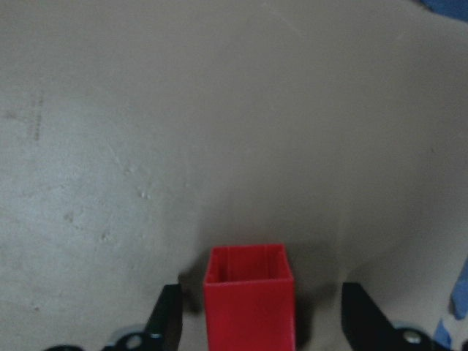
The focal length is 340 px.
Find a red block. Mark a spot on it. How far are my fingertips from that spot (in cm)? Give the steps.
Where the fingertips would meet: at (260, 297), depth ≈ 16.0 cm
Red block: at (251, 301), depth ≈ 11.8 cm
Forward = object depth − fingertip depth = 11.8 − 16.0 = -4.2 cm
Right of the fingertips ≈ -0.6 cm
Down from the fingertips ≈ -1.4 cm
Total distance = √(forward² + right² + down²) = √((-4.2)² + (-0.6)² + (-1.4)²) = 4.5 cm
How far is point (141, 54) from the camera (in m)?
0.132
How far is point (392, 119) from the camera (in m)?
0.134
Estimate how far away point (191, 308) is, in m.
0.152
